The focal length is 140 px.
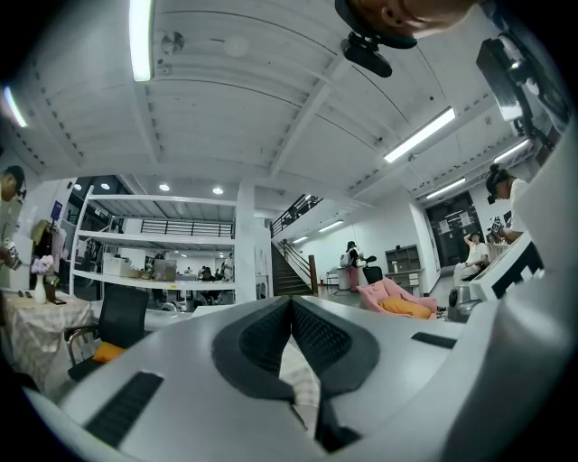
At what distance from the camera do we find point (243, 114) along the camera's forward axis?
4.256ft

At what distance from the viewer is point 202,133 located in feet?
4.69

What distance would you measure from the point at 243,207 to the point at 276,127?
1178 millimetres

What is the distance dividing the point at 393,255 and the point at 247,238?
358.9cm

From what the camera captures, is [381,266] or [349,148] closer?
[349,148]

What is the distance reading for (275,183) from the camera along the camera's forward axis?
2.32 metres

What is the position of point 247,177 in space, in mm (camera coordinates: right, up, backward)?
(-659, 883, -2065)

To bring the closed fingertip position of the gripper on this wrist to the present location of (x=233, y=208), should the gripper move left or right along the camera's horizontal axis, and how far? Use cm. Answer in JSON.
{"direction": "left", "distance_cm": 64.6}

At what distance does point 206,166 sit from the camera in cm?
184.8

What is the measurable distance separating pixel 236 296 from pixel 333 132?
2334 mm

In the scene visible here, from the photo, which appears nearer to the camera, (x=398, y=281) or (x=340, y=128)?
(x=340, y=128)

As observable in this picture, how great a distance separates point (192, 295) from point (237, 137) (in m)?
4.29

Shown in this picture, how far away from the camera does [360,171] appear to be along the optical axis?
2.47 metres

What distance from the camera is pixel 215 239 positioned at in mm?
1192

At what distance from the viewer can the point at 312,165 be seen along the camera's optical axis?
229.2cm

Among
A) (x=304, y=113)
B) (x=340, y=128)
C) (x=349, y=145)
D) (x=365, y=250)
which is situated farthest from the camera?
(x=365, y=250)

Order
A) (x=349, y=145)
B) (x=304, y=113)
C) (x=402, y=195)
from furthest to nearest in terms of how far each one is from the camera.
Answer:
1. (x=402, y=195)
2. (x=349, y=145)
3. (x=304, y=113)

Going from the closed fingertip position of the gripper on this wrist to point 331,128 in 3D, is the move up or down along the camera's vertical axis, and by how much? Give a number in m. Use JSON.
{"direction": "up", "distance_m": 1.474}

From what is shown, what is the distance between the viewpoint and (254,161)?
6.831 ft

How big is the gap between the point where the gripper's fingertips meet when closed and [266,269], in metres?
3.89

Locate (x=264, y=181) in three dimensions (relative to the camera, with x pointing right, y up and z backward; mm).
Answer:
(-421, 859, -2233)

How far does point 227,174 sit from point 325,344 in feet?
7.80

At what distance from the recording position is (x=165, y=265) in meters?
1.16

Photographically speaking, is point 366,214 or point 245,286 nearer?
point 245,286

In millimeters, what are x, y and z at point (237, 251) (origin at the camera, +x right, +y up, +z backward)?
(-492, -185, -1244)

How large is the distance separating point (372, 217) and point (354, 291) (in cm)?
225.7

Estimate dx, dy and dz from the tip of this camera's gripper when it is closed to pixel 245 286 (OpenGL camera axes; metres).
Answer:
(-0.536, -0.610, -1.436)
